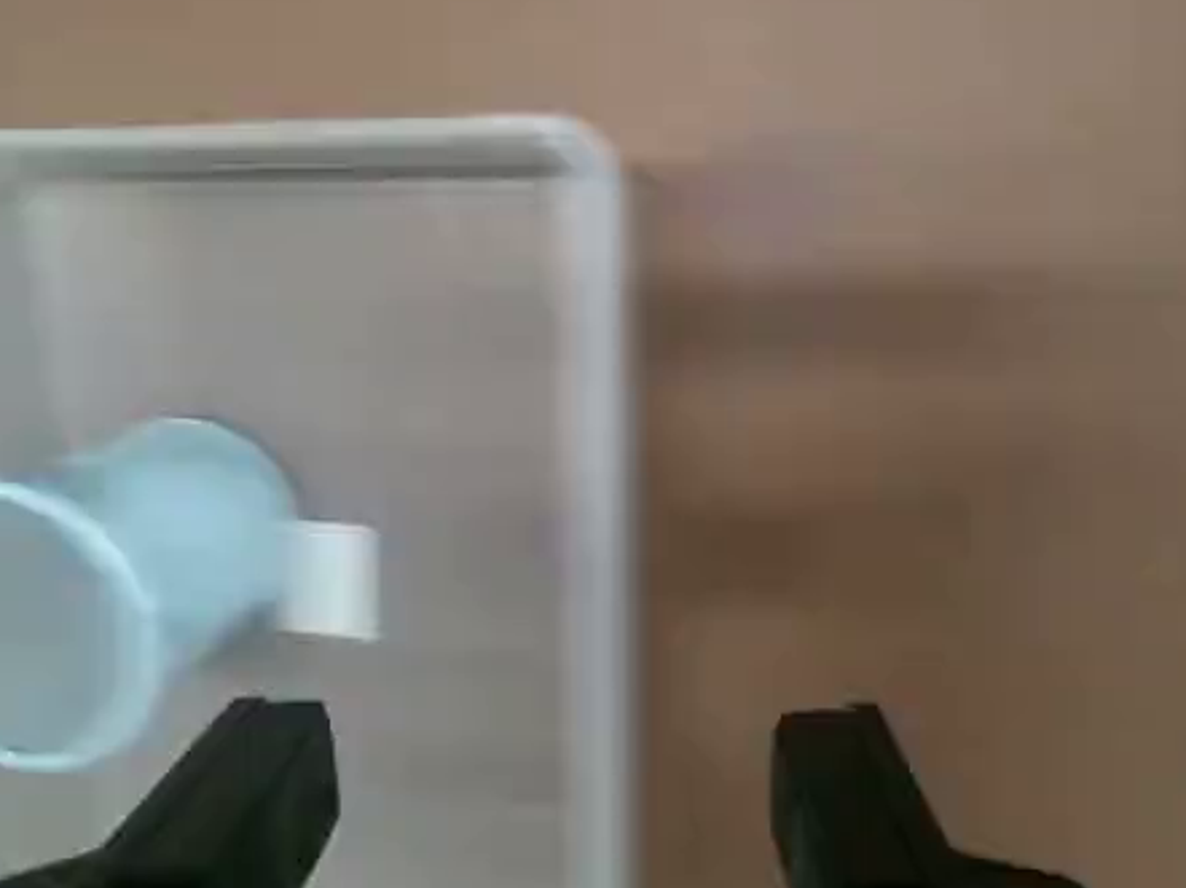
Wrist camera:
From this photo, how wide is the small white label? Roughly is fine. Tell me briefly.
4 cm wide.
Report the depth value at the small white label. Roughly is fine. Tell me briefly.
It's roughly 39 cm from the lens.
